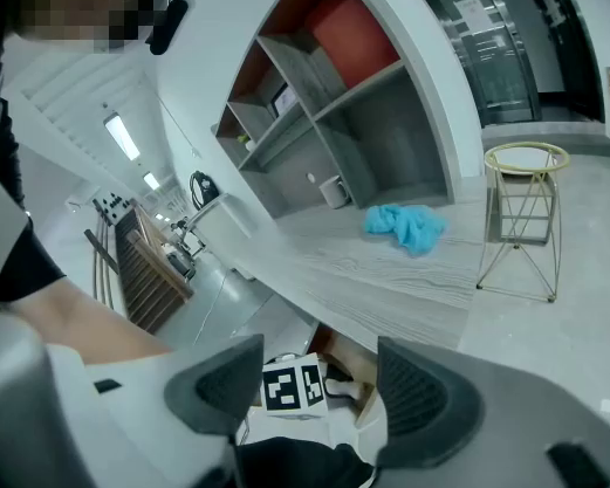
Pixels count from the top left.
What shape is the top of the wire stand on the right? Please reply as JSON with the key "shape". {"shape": "round"}
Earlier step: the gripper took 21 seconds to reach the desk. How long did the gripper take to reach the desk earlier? It took 21 seconds to reach the desk.
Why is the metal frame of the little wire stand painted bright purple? It isn't purple; it's gold.
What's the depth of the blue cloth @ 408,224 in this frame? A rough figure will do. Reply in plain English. Along the camera's viewing axis, the blue cloth @ 408,224 is 0.28 metres out.
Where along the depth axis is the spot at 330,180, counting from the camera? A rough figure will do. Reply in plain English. By my estimate, the spot at 330,180 is 0.59 metres from the camera.
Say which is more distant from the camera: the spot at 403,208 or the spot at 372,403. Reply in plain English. Of the two, the spot at 403,208 and the spot at 372,403, the farther is the spot at 403,208.
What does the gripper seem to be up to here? It seems to be approaching a wooden desk surface, perhaps to pick up or fold the crumpled cloth lying there.
